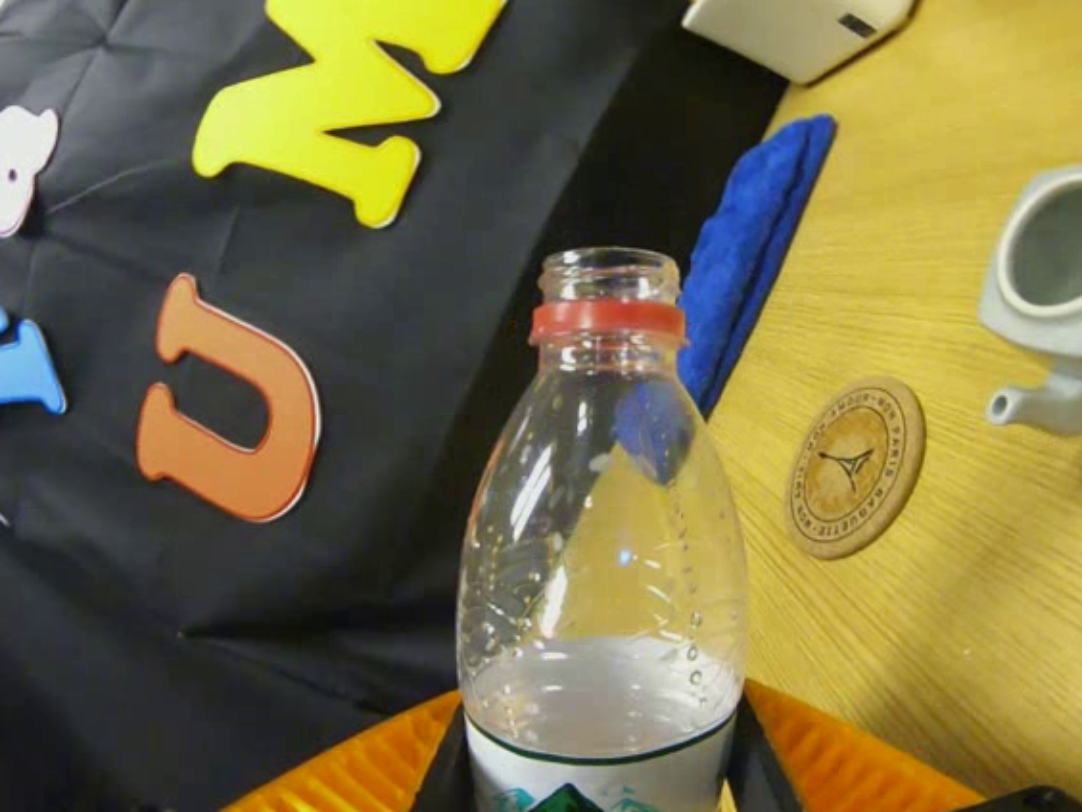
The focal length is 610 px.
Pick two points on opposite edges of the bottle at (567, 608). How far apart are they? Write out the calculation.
Actual span ≈ 5.0 cm
Opposite edges: (459, 608), (745, 608)
Span in the image = 745 - 459 = 286 px
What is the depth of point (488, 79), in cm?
50.0
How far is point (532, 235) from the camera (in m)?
0.556
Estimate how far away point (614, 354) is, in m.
0.098
